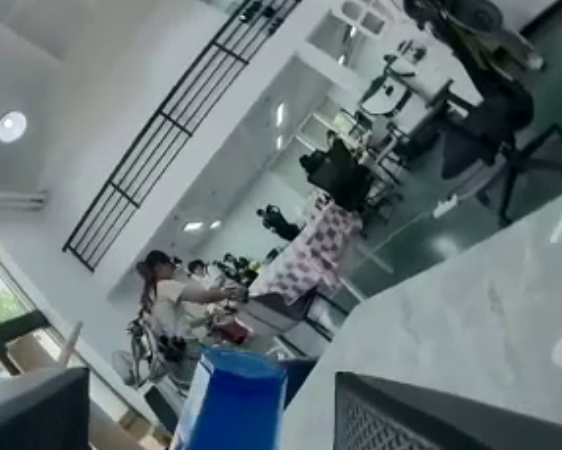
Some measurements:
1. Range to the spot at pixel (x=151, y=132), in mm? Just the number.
4552
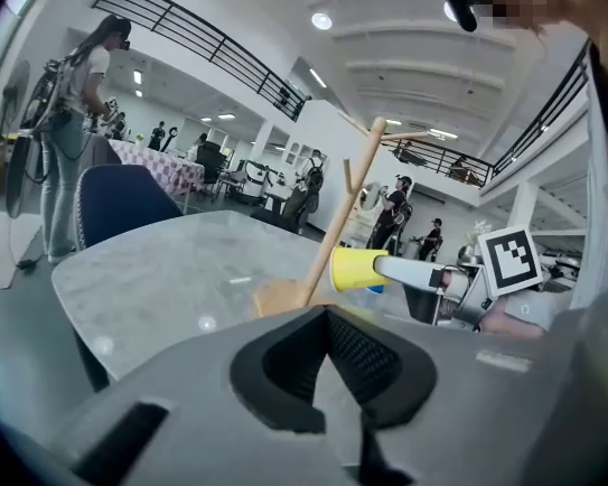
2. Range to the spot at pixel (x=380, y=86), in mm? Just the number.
4744
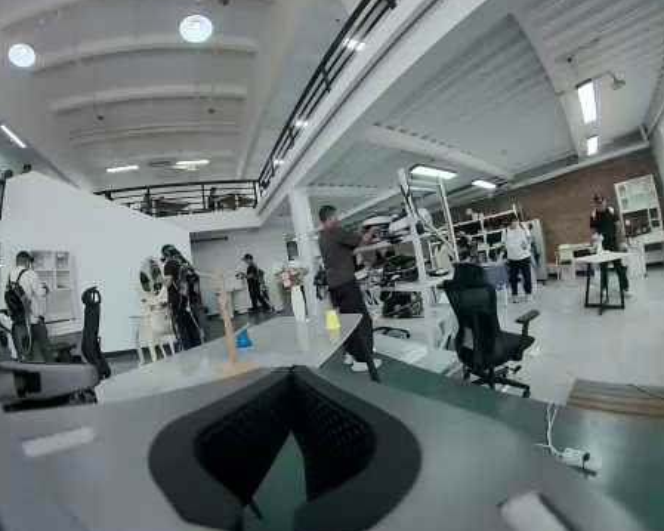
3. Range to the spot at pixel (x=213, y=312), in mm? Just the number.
5526
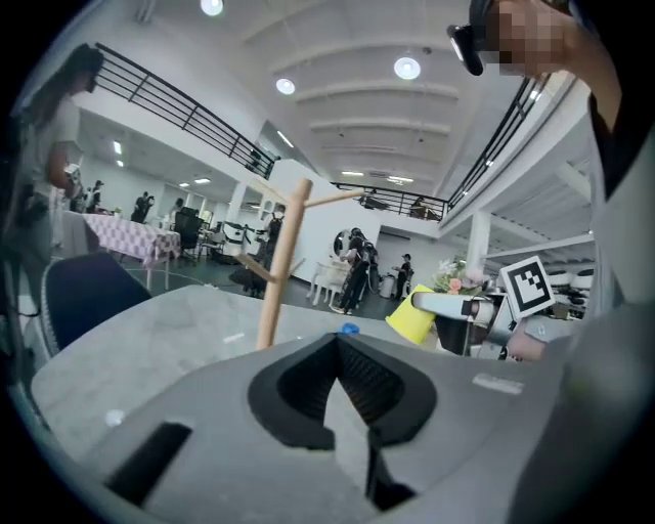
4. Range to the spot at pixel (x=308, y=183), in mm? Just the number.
168
